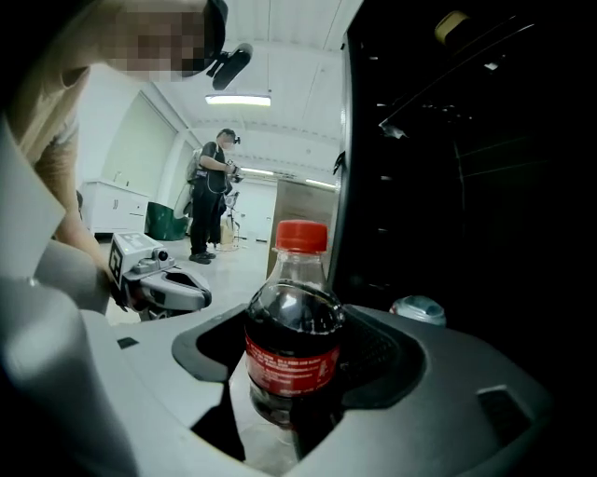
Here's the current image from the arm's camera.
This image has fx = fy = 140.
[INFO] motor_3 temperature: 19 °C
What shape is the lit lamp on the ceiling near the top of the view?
A long, thin rectangle
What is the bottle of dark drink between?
The bottle is between the jaws of the gripper.
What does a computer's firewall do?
A firewall monitors network traffic and blocks connections that its rules don't allow.
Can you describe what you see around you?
I see a bright room with white walls and a pale floor, with a bottle of dark drink close in front of me. One person is nearby on the left with a handheld device, and another person in dark clothes stands further back. The right side of the view is very dark.
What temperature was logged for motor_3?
The logged temperature for motor_3 was 19 °C.
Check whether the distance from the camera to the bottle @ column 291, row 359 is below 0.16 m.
Yes
